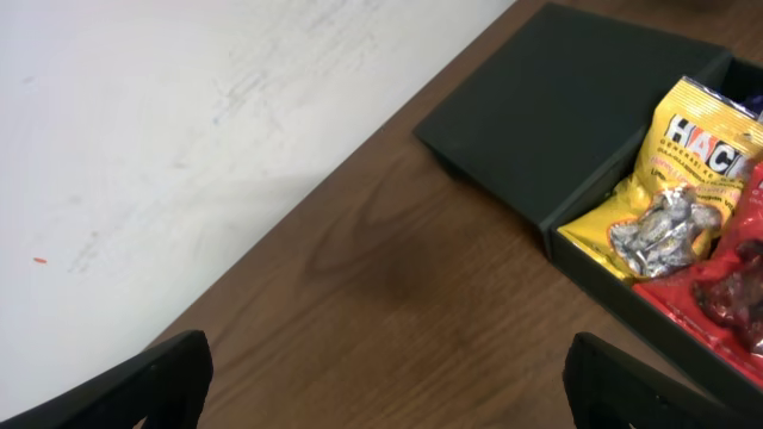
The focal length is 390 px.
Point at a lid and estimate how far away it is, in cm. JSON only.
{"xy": [552, 105], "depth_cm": 33.8}
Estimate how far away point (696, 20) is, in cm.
39.9
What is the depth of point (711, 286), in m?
0.251
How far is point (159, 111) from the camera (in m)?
0.394
